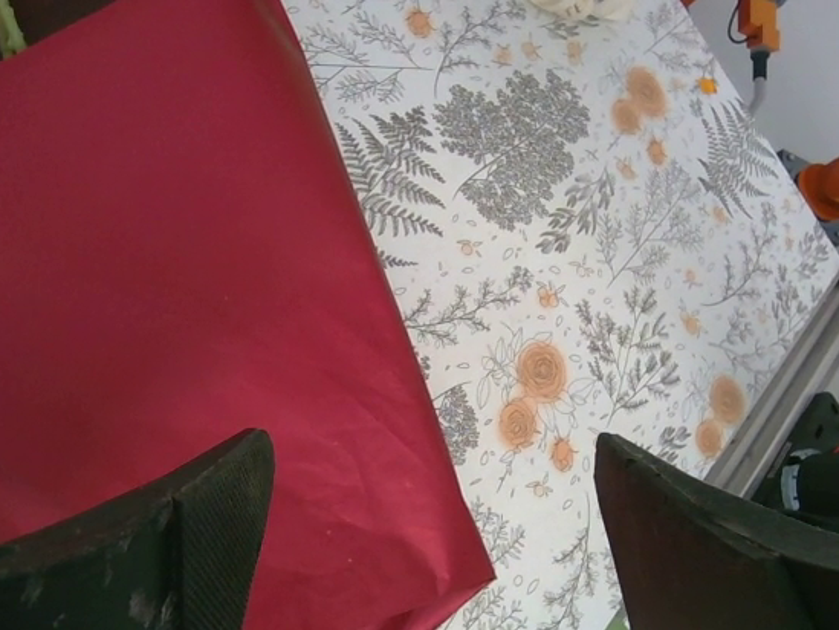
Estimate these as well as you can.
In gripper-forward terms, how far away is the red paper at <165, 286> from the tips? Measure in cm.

Something like 11.0 cm.

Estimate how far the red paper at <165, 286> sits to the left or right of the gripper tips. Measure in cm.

From here, 11.6 cm to the left.

